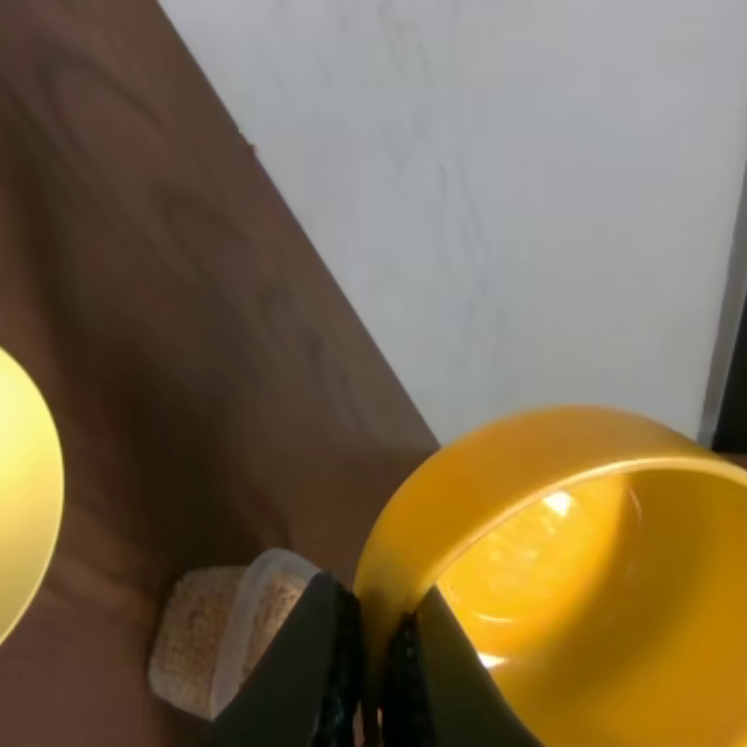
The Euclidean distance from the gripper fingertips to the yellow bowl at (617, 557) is 6.2 cm.
